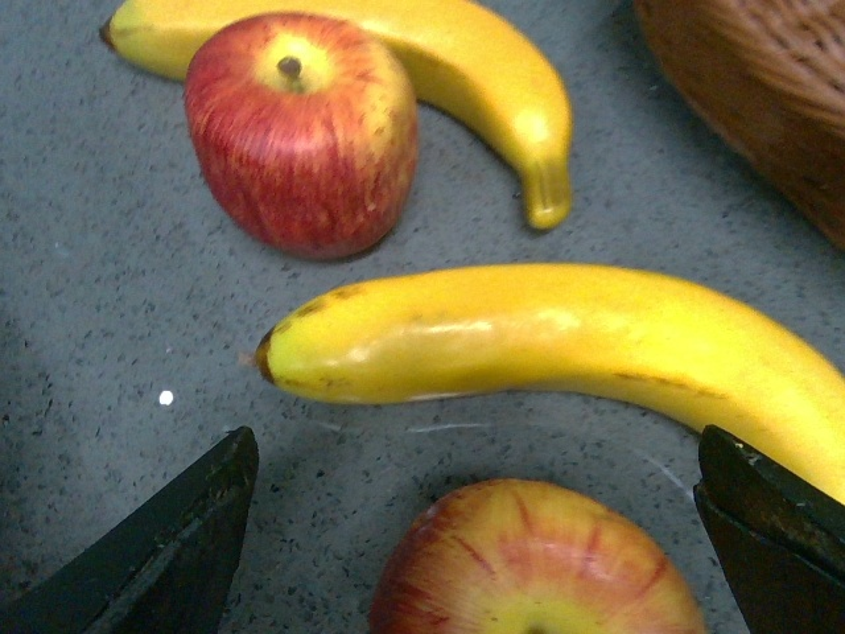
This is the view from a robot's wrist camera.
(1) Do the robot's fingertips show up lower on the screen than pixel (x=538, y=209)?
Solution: yes
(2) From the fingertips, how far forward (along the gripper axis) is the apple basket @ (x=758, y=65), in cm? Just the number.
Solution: 12
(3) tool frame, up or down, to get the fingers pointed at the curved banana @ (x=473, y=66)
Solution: up
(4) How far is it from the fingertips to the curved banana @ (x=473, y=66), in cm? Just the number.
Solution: 15
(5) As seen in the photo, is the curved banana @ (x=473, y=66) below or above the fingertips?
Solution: above
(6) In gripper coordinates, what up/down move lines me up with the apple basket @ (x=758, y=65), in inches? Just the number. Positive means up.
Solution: +2
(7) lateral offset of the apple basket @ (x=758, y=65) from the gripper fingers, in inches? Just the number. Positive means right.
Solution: +4
